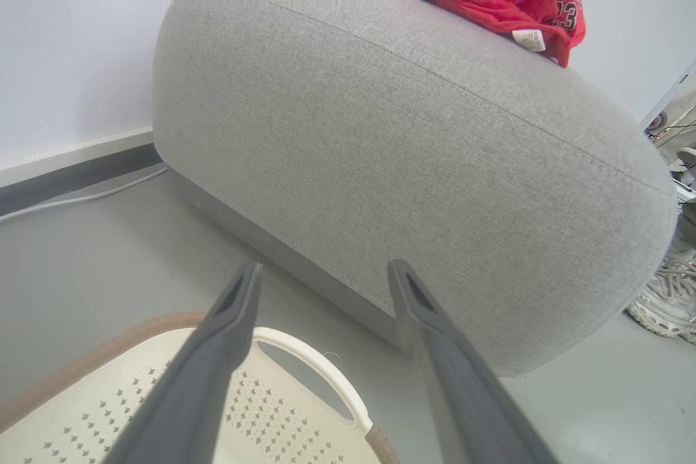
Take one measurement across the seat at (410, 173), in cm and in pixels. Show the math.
Actual span ≈ 52.2 cm
Edge pixels: (154, 54), (644, 282)
Span in the image = √((644 − 154)² + (282 − 54)²) = 540 px
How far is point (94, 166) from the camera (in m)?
0.486
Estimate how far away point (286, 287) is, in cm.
47.4
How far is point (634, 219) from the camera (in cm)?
22.2
